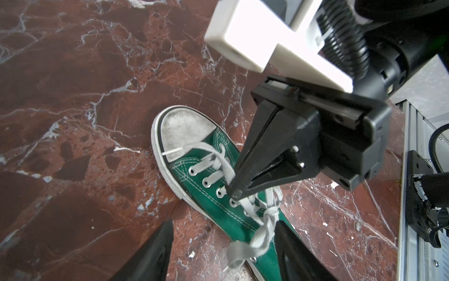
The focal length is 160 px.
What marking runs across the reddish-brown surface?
Pale, marble-like veins

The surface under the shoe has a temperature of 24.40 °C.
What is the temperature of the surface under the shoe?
24.40 °C

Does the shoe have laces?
Yes, it does.

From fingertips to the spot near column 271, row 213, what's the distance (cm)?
7.3 cm

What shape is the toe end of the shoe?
The toe end of the shoe is rounded.

